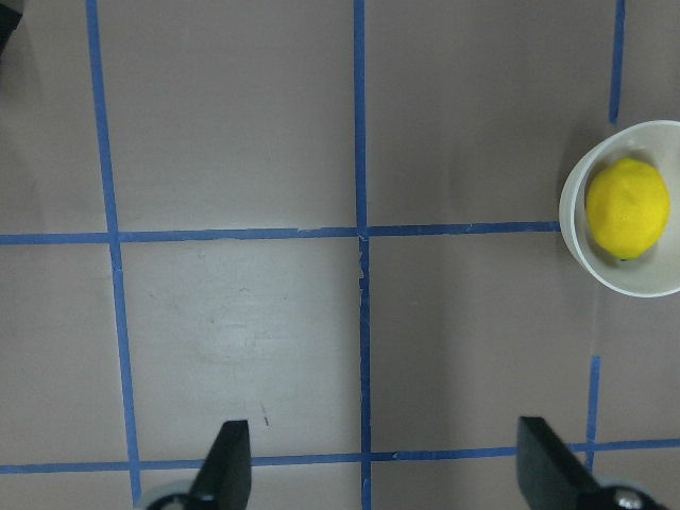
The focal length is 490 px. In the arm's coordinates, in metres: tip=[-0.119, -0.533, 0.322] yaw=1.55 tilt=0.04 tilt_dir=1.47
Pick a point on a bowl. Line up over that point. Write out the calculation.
Bowl: pixel (650, 275)
Going straight down, the gripper lands at: (343, 276)
Offset right in the image ≈ 0.289 m
Offset up in the image ≈ -0.001 m
Image right, in the arm's axes = (cos(yaw), sin(yaw)) = (cos(1.55), sin(1.55)) = (0.021, 1.000)
Image up, in the arm's axes = (-sin(yaw), cos(yaw)) = (-1.000, 0.021)
Move = offset right × image right + offset up × image up = 0.289 × (0.021, 1.000) + (-0.001) × (-1.000, 0.021) = (0.007, 0.289) m
New position = tip + move = (-0.119, -0.533) + (0.007, 0.289) = (-0.112, -0.244) m
Length of the move = √(0.007² + 0.289²) = 0.289 m
Lined up before moving (within 0.02 m)? 0.289 ≥ 0.02, so no
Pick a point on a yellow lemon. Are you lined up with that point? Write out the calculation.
Yellow lemon: pixel (627, 199)
Going straight down, the gripper lands at: (343, 276)
Offset right in the image ≈ 0.247 m
Offset up in the image ≈ 0.071 m
Image right, in the arm's axes = (cos(yaw), sin(yaw)) = (cos(1.55), sin(1.55)) = (0.021, 1.000)
Image up, in the arm's axes = (-sin(yaw), cos(yaw)) = (-1.000, 0.021)
Move = offset right × image right + offset up × image up = 0.247 × (0.021, 1.000) + 0.071 × (-1.000, 0.021) = (-0.066, 0.248) m
New position = tip + move = (-0.119, -0.533) + (-0.066, 0.248) = (-0.185, -0.285) m
Length of the move = √((-0.066)² + 0.248²) = 0.257 m
Lined up (within 0.02 m)? 0.257 ≥ 0.02, so no
